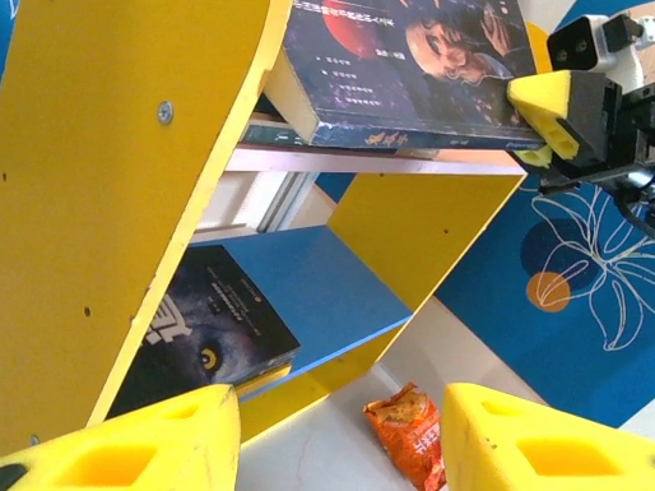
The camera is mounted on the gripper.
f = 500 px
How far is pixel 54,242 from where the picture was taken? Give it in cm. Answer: ~30 cm
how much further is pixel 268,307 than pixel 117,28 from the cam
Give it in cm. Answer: ~26 cm
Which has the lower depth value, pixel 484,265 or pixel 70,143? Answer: pixel 70,143
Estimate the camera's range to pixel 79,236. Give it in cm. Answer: ~29 cm
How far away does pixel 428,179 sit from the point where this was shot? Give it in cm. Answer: ~69 cm
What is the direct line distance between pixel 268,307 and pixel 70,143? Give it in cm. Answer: ~27 cm
